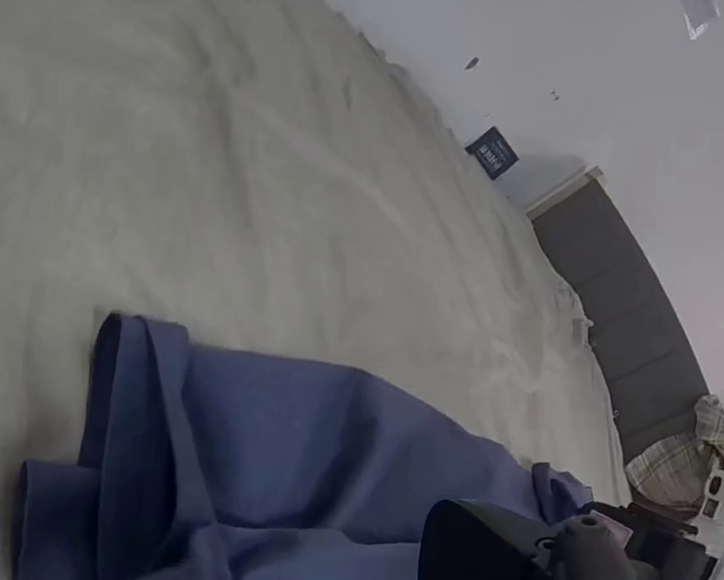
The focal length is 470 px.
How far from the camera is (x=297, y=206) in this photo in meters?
0.305

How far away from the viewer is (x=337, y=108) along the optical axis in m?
0.487

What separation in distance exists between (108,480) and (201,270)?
10.7cm

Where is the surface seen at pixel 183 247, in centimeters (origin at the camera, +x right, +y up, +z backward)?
(-7.8, 1.9, -19.7)

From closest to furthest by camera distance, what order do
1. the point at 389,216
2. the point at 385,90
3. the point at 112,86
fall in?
the point at 112,86
the point at 389,216
the point at 385,90

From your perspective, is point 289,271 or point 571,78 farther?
point 571,78

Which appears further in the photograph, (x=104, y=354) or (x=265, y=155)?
(x=265, y=155)

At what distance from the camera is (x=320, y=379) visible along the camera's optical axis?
22.4cm

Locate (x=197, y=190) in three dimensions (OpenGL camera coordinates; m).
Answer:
(-0.080, 0.050, -0.223)

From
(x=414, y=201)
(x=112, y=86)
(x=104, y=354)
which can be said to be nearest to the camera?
(x=104, y=354)

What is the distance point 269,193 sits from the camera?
281 millimetres

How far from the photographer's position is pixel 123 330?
0.140 metres

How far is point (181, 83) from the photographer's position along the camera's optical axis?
0.259 metres

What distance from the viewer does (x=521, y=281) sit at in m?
0.846

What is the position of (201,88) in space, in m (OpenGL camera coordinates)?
(-0.097, 0.131, -0.275)

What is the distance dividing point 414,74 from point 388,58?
0.093 m

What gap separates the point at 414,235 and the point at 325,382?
0.279m

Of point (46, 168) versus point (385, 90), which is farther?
point (385, 90)

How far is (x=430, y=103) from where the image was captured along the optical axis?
3.891 feet

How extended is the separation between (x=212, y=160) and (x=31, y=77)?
108mm

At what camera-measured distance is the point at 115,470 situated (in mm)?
119

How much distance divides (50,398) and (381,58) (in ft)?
3.340
